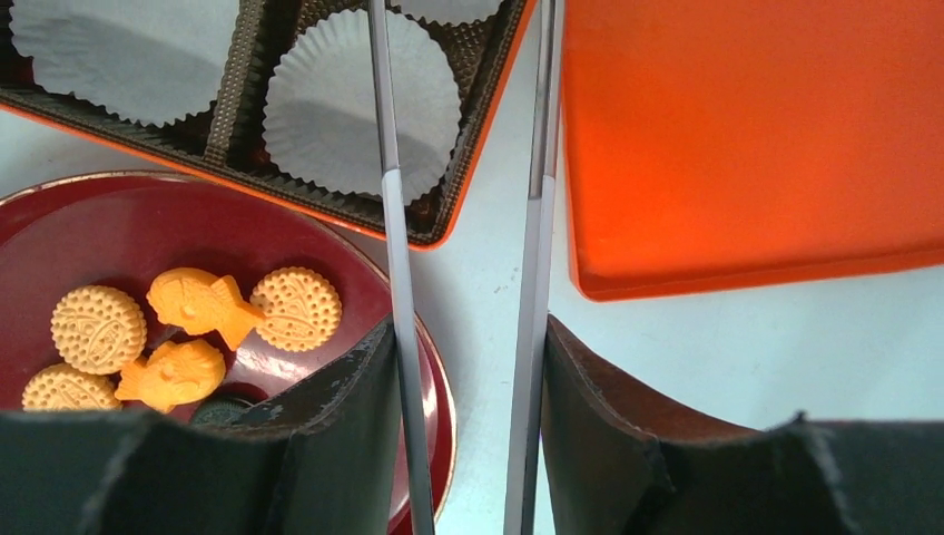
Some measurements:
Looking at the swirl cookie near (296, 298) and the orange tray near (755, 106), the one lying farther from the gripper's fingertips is the orange tray.
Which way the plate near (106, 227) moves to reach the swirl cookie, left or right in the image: right.
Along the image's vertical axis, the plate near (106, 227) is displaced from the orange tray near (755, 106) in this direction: down.
